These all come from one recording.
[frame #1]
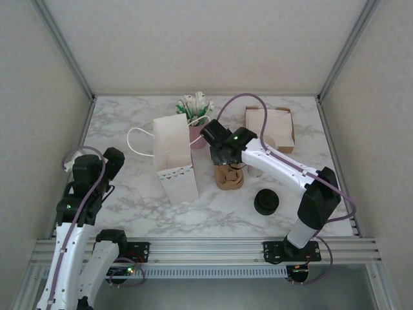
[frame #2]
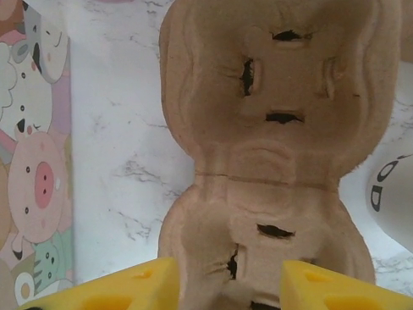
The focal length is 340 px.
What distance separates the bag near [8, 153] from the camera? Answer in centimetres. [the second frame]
About 18.3 cm.
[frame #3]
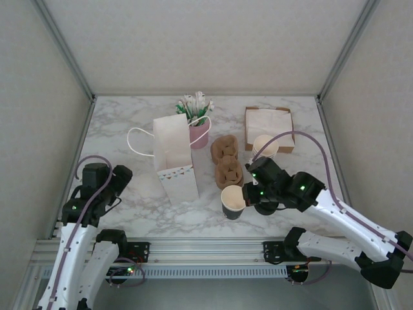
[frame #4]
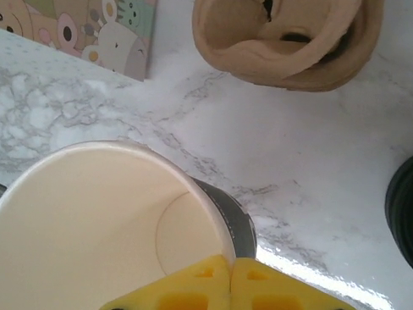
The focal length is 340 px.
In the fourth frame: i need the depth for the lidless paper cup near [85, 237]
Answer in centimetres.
About 14.6 cm.
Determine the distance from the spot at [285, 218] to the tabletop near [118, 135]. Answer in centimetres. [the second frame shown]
About 15.0 cm.
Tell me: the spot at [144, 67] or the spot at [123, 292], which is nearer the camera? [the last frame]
The spot at [123, 292].
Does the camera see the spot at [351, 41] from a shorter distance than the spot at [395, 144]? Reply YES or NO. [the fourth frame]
YES.
